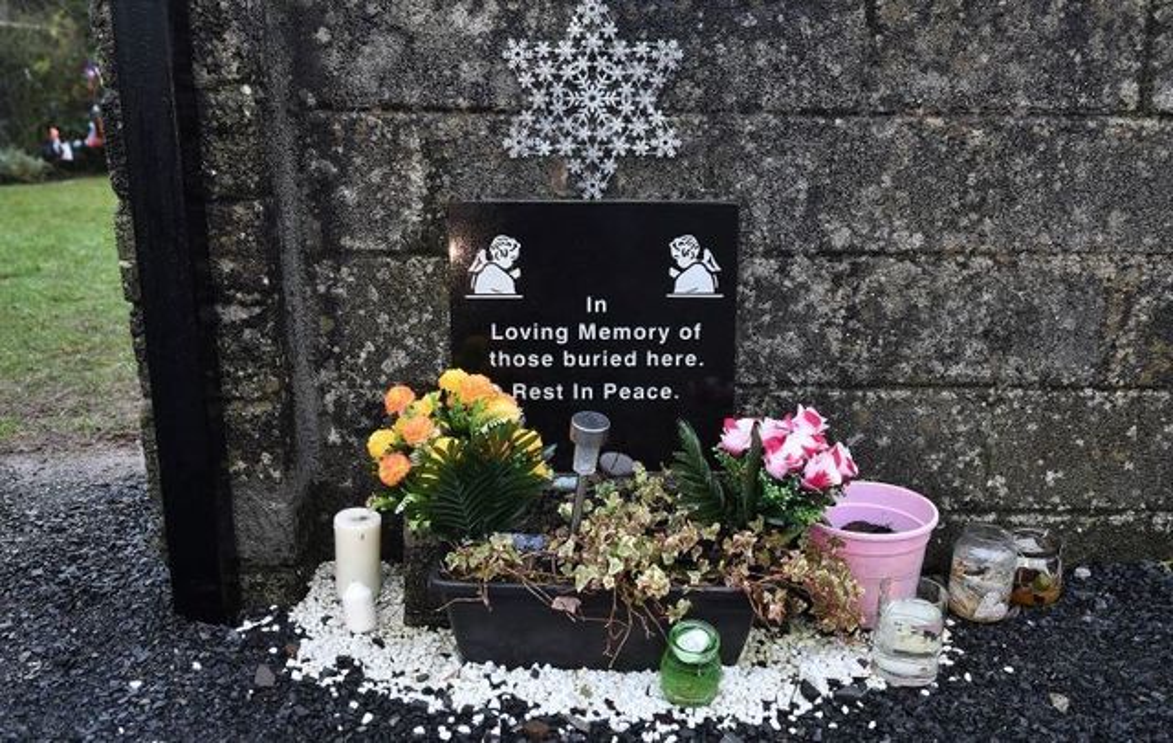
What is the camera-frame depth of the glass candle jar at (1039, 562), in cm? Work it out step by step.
Edge pixels: (1034, 527), (1035, 605)
True span across the line of sight ~ 23.7 cm
Span in pixels = sqrt((1035 - 1034)**2 + (605 - 527)**2) = 78 px
Focal length ~ 980 px
Depth = focal length * true span / span in pixels = 980 * 23.7 / 78 = 297.8 cm
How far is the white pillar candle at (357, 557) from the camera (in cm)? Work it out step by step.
Edge pixels: (342, 509), (342, 597)
True span across the line of sight ~ 25.8 cm
Span in pixels = 597 - 509 = 88 px
Depth = focal length * true span / span in pixels = 980 * 25.8 / 88 = 287.3 cm
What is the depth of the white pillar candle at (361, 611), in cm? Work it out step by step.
Edge pixels: (355, 582), (363, 634)
True span across the line of sight ~ 14.9 cm
Span in pixels = sqrt((363 - 355)**2 + (634 - 582)**2) = 53 px
Depth = focal length * true span / span in pixels = 980 * 14.9 / 53 = 275.5 cm
